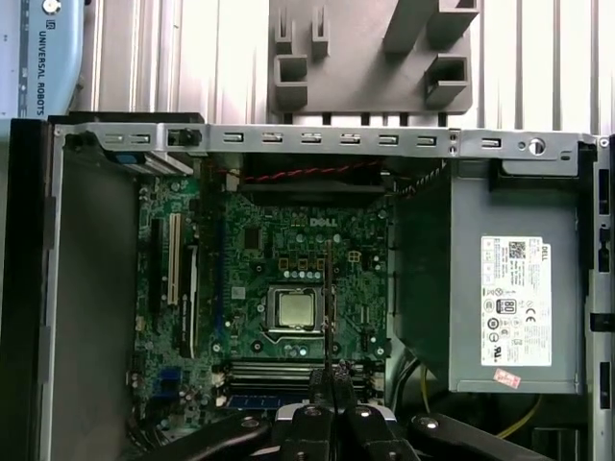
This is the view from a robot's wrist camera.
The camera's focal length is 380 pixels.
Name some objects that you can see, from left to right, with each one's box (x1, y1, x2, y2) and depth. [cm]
- green motherboard: [132, 178, 389, 427], 37.1 cm
- gray plastic holder tray: [269, 0, 479, 113], 38.5 cm
- gray power supply: [398, 160, 583, 394], 22.8 cm

